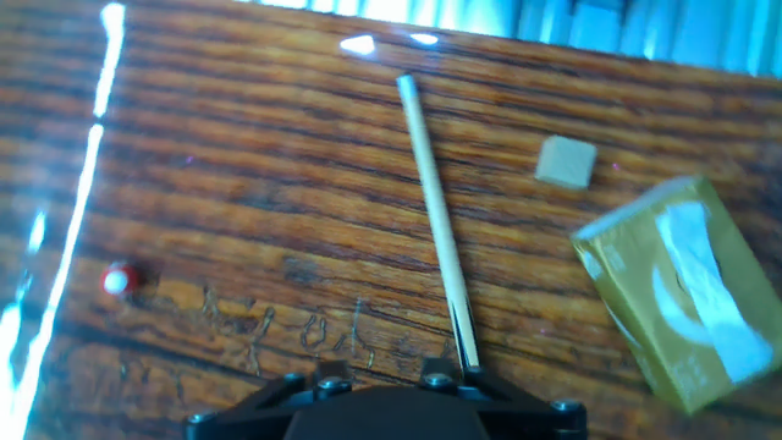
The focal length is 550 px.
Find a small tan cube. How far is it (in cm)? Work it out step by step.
Position in the image: (566, 160)
Edge pixels: (540, 156), (591, 169)
Span in pixels = √((591 − 540)² + (169 − 156)²) = 53 px
Real span ≈ 3.6 cm
Depth = focal length × real span ÷ span in pixels = 550 × 3.6 ÷ 53 = 37.4 cm
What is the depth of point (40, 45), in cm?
42.9
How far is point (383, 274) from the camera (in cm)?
42.4
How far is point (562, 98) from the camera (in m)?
0.425
